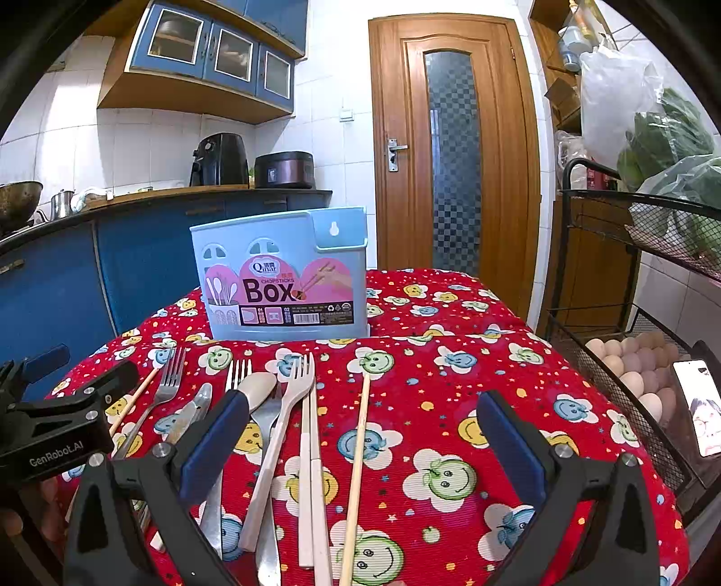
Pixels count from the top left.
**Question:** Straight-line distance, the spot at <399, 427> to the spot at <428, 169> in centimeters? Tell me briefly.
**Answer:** Approximately 138.7 cm.

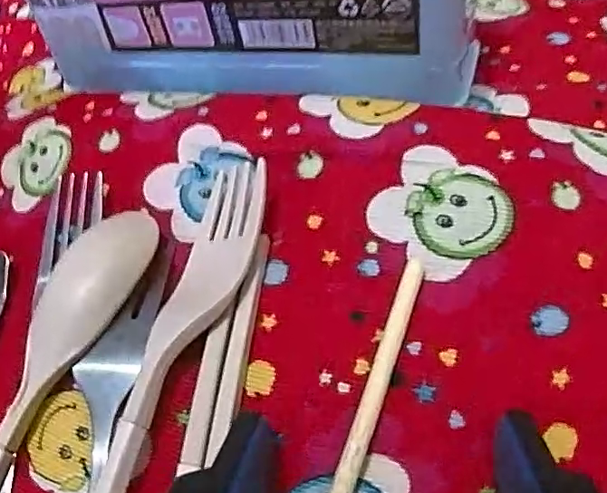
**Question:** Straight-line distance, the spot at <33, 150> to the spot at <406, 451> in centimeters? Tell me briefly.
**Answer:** Approximately 17.2 cm.

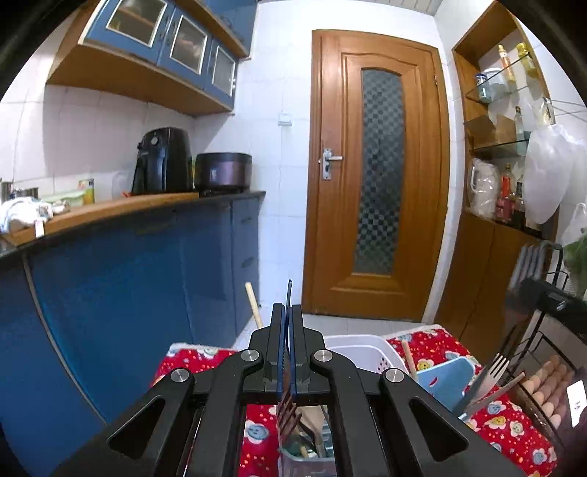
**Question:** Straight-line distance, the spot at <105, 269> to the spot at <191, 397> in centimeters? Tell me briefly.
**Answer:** Approximately 47.9 cm.

